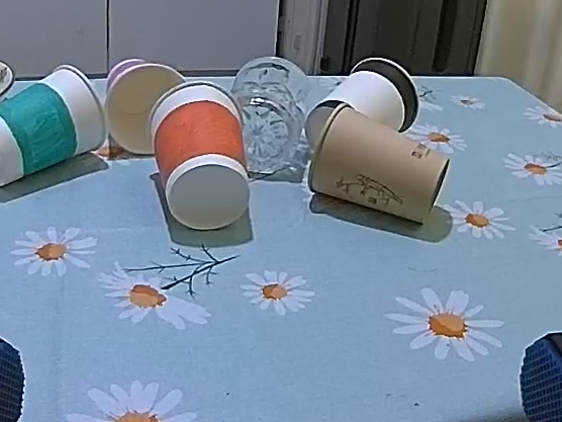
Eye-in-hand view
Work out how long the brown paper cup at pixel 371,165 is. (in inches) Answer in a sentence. The actual length of the brown paper cup at pixel 371,165 is close to 3.6 inches.
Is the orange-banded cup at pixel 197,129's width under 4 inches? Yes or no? yes
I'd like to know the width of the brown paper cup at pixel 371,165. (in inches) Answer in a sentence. The real-world width of the brown paper cup at pixel 371,165 is close to 2.3 inches.
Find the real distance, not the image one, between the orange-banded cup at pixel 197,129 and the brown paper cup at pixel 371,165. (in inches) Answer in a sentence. The real-world distance between the orange-banded cup at pixel 197,129 and the brown paper cup at pixel 371,165 is approximately 4.8 inches.
